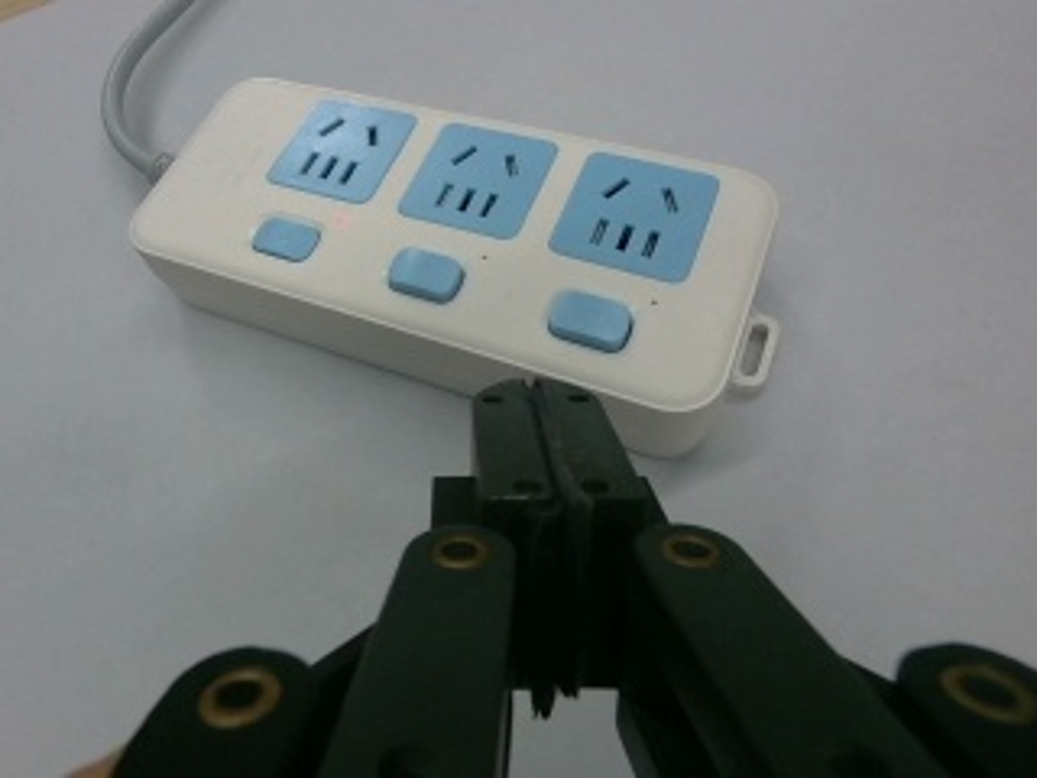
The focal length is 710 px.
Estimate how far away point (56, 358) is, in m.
0.217
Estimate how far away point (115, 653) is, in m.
0.173
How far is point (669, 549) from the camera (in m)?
0.074
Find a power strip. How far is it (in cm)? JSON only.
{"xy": [461, 270], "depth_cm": 17.1}
